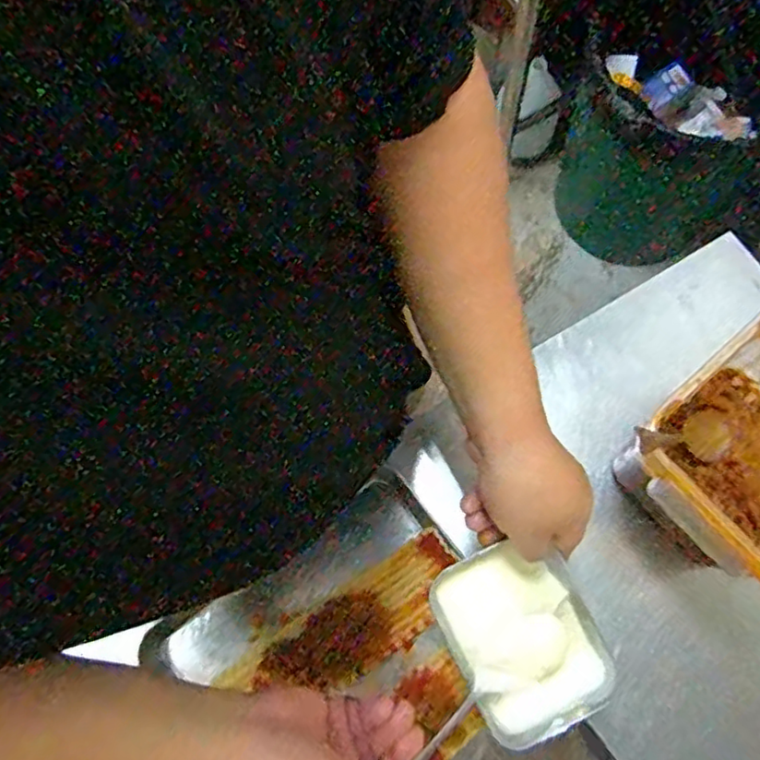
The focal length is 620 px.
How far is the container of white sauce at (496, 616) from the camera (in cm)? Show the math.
Edge pixels: (479, 550), (566, 731)
Physical span ≈ 14.8 cm
Apparent span = sqrt((566 - 479)^2 + (731 - 550)^2) = 201 px
Depth = focal length * physical span / apparent span = 620 * 14.8 / 201 = 45.7 cm
